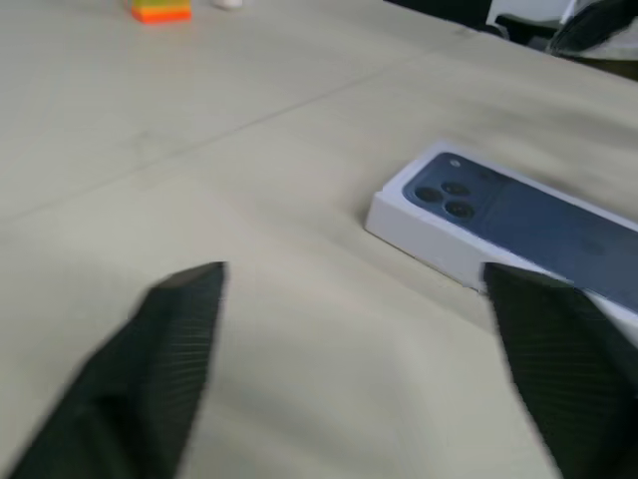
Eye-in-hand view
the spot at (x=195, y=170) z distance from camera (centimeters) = 24
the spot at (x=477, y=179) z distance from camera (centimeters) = 24
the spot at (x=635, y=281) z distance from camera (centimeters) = 19
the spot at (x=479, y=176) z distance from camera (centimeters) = 24
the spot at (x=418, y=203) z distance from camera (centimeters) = 21
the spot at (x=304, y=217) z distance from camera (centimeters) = 22
